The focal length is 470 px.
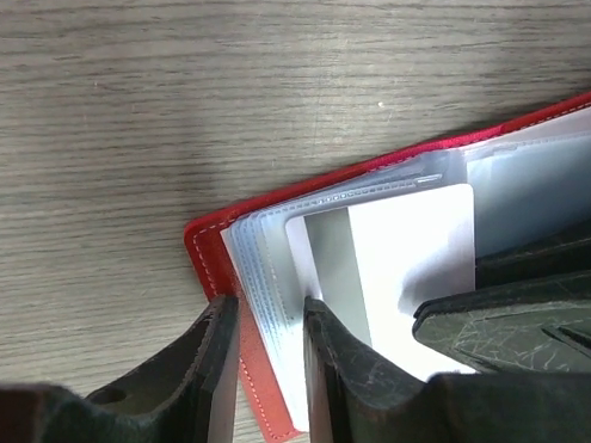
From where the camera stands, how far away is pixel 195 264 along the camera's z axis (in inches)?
5.56

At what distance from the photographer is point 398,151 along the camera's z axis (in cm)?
14.4

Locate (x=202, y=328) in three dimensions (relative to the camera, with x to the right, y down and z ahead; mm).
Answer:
(-22, 25, 107)

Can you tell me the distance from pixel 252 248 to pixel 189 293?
0.083 ft

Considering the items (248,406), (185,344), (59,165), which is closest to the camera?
(185,344)

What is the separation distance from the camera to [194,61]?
11.7 cm

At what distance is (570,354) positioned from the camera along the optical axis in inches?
5.02

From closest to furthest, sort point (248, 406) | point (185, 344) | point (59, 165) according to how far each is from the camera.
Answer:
point (185, 344) → point (59, 165) → point (248, 406)

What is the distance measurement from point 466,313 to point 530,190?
0.050 meters

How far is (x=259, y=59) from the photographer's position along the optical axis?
0.121 m

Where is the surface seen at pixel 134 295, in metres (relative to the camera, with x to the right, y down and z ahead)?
(-0.049, 0.023, 0.141)

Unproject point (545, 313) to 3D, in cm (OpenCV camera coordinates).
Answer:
(6.6, 2.4, 12.4)

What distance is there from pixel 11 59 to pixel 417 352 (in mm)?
148

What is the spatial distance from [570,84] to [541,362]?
87mm

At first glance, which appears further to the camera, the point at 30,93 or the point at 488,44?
the point at 488,44

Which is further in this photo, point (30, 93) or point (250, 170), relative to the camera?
point (250, 170)

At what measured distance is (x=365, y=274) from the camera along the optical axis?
0.149m

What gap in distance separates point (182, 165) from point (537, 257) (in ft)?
0.356

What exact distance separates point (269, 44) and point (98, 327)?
0.097 metres

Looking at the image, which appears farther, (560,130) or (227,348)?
(560,130)

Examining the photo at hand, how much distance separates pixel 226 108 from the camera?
0.407 ft

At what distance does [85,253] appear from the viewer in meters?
0.130

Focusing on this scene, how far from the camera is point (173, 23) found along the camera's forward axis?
112mm
